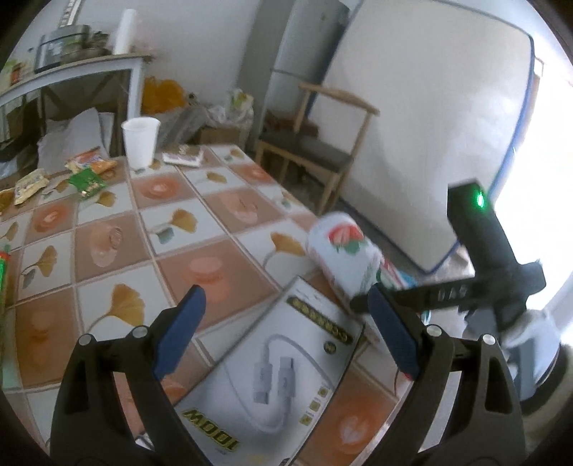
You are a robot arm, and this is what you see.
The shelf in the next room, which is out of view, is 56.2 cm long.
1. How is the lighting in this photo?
Bright, with a washed-out area on the right.
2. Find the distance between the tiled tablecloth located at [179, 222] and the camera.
around 0.257 m
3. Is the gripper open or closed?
It looks open.
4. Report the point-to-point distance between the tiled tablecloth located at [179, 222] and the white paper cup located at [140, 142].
around 0.196 m
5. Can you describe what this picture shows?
Black gripper parts reach over a table with a brown and white checked, leaf-patterned cover, which holds a dark-edged tray with a pale middle, a white cup and some small packets, with a wooden chair behind it.
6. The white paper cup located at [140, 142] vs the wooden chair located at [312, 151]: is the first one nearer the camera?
yes
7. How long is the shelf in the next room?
The shelf in the next room is 56.2 cm long.
